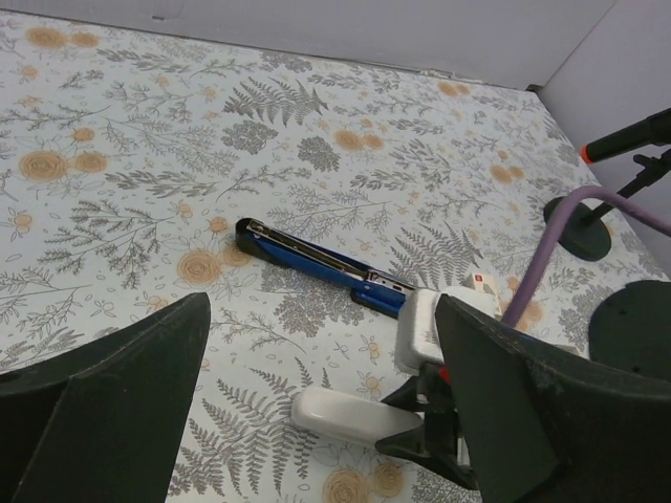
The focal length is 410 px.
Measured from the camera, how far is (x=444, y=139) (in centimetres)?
65.0

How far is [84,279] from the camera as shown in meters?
0.35

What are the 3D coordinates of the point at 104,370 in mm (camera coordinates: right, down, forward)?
(-44, 23, 80)

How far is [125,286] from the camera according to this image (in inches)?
14.19

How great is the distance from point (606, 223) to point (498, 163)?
213 mm

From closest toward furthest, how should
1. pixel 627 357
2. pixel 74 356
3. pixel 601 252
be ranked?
1. pixel 74 356
2. pixel 627 357
3. pixel 601 252

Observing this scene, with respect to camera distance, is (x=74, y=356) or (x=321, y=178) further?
(x=321, y=178)

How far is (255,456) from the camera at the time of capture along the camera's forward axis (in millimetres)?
324

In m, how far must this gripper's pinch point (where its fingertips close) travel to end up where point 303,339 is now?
0.25

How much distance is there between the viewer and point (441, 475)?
29.8 cm

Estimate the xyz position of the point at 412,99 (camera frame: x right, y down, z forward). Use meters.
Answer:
(0.142, -0.260, 0.683)

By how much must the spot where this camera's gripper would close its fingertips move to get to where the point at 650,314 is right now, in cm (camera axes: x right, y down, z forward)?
(13.8, 0.7, 2.2)

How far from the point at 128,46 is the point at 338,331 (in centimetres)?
45.0

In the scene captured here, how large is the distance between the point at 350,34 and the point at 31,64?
45.3 centimetres

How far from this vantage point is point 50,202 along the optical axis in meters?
0.38

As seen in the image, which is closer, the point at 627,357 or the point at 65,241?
the point at 627,357

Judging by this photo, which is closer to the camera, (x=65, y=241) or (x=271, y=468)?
(x=271, y=468)

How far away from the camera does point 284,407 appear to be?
1.155 ft

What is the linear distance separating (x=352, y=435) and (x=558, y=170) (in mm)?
630

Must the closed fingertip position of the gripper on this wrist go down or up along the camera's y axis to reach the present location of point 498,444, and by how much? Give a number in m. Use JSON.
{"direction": "down", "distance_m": 0.027}

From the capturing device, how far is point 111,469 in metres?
0.08

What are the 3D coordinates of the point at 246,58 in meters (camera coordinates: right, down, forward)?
(-0.116, -0.285, 0.591)

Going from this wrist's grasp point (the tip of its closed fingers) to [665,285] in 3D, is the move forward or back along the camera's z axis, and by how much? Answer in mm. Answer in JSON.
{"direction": "forward", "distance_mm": 27}

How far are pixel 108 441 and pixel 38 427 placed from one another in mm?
23

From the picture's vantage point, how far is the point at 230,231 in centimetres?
42.7

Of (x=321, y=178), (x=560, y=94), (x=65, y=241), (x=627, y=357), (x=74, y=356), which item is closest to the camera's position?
(x=74, y=356)

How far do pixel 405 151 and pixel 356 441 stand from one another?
0.41m
